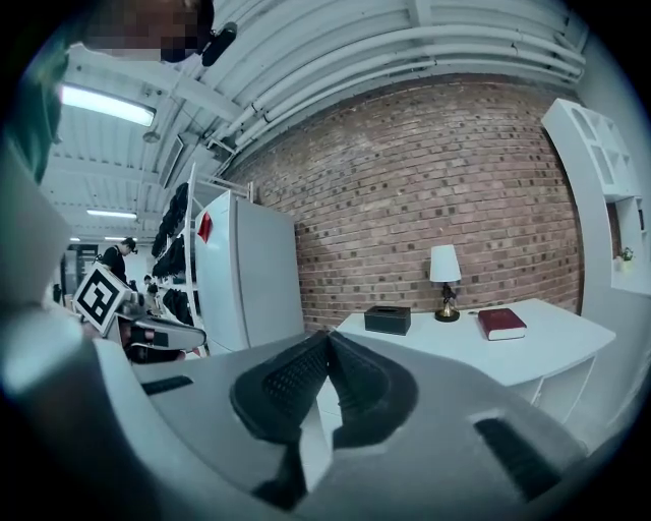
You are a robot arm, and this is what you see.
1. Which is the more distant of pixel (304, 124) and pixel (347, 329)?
Pixel (304, 124)
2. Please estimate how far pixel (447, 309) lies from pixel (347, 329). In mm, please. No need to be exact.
528 millimetres
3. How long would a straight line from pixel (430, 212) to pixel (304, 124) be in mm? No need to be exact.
1351 millimetres
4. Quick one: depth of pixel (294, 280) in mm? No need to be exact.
1077 millimetres
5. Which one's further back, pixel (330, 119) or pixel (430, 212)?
Pixel (330, 119)
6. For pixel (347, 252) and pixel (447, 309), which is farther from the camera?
Pixel (347, 252)
